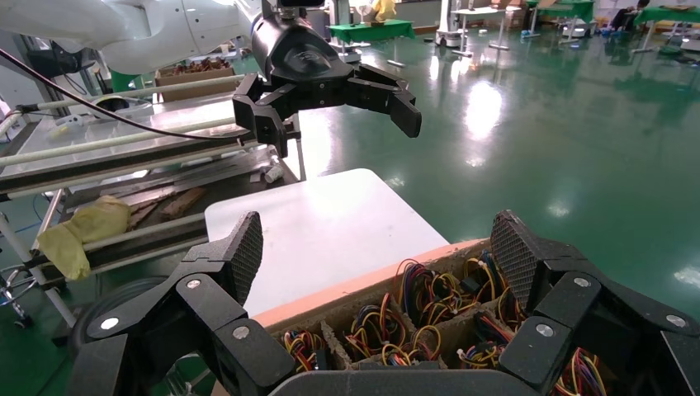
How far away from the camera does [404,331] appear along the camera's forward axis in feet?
1.376

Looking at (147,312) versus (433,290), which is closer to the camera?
(147,312)

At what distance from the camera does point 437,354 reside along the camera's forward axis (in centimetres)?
39.3

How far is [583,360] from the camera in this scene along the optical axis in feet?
1.155

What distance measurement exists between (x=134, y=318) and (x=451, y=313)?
15.75 inches

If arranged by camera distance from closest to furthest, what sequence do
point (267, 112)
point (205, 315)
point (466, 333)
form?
point (205, 315) < point (267, 112) < point (466, 333)

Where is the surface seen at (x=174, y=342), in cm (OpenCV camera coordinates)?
(-4.7, 3.7, 9.5)

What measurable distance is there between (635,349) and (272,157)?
187.5 cm

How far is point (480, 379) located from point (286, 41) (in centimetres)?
31.2

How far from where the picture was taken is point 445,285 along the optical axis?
45.7 centimetres

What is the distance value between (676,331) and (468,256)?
42.7 centimetres

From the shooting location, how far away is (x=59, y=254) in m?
1.314

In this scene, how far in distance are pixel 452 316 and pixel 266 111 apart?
1.054ft

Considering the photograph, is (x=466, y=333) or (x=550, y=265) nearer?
(x=550, y=265)

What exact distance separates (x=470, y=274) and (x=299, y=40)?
13.83 inches

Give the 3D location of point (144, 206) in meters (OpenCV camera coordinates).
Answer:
(-0.912, 0.020, 1.568)

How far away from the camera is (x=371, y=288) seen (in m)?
0.455

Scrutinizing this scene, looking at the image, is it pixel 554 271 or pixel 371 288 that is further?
pixel 371 288

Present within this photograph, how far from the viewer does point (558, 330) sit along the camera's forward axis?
78 millimetres

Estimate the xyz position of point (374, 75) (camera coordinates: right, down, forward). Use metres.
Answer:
(0.020, -0.113, 0.320)

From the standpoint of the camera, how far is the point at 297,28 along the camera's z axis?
31.5 cm

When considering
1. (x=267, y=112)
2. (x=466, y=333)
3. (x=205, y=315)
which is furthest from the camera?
(x=466, y=333)

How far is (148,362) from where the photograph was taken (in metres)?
0.089
